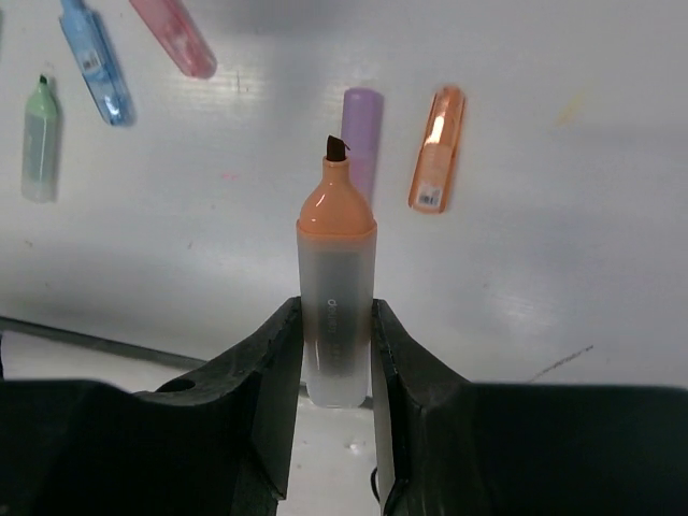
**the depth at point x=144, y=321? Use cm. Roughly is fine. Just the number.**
39

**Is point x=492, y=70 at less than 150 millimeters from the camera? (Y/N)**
N.

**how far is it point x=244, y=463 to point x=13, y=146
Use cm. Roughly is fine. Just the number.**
42

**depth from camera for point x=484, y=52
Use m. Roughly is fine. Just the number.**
0.28

